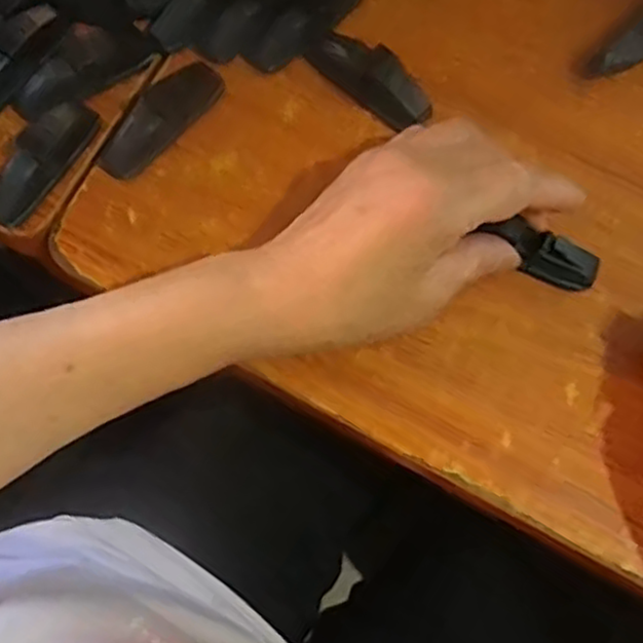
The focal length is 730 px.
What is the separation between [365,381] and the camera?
0.34m

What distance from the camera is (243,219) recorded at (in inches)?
14.17

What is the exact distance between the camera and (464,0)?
41.1 centimetres

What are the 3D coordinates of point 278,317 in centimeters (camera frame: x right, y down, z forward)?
(-1.8, -0.1, 30.0)

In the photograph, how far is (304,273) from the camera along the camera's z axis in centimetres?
30.1

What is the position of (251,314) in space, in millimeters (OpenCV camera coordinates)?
(-29, -3, 301)

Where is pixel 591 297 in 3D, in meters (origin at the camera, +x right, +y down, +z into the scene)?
(0.132, -0.012, 0.369)

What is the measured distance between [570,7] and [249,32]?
180mm

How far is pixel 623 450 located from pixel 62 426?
0.25 metres

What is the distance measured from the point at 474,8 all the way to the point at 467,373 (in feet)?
0.68

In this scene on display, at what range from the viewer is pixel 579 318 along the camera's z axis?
364 mm

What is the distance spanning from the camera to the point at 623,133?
392 millimetres

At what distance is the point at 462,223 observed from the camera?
29.8 centimetres

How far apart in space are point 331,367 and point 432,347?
49 millimetres

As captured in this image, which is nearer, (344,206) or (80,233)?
(344,206)

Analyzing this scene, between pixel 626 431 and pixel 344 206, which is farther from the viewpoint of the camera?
pixel 626 431

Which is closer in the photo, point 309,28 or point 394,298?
point 394,298

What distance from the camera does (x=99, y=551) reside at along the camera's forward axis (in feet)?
1.28

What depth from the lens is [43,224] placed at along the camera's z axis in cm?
35.2

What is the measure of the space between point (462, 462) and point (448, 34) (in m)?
0.23

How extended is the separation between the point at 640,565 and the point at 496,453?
76 mm
